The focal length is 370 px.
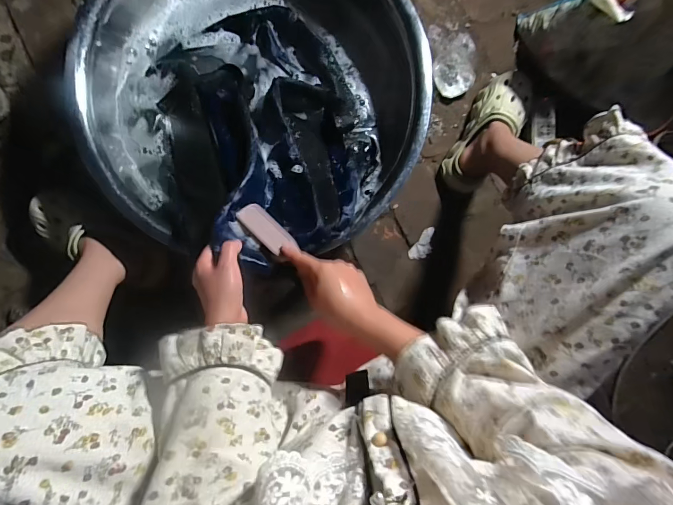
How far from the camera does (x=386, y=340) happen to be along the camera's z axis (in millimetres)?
432

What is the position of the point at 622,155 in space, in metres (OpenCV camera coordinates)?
(0.314, -0.106, 0.406)

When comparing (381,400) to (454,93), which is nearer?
(381,400)

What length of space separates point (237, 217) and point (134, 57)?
0.403 metres

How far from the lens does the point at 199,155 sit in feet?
2.061

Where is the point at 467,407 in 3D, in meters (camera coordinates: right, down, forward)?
(0.128, 0.151, 0.361)

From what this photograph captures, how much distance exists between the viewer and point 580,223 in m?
0.389

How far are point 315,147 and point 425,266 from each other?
0.337 metres

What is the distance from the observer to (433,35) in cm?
76.2

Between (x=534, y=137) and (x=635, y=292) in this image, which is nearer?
(x=635, y=292)

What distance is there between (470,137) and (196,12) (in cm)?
57.1

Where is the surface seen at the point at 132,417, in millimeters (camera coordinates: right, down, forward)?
(-215, 173, 389)

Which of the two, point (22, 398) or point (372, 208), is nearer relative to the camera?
point (22, 398)

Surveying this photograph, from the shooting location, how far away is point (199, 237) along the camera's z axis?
0.575 meters

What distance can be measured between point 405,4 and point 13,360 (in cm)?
72.8

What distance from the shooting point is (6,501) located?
0.309 metres

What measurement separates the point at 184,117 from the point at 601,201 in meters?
0.636

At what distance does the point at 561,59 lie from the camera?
2.334 ft

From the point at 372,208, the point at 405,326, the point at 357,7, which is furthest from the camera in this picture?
the point at 357,7

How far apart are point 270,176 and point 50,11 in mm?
578

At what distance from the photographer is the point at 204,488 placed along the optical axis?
338mm

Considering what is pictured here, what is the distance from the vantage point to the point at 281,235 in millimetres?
543

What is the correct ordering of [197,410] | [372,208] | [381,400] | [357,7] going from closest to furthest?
[381,400], [197,410], [372,208], [357,7]
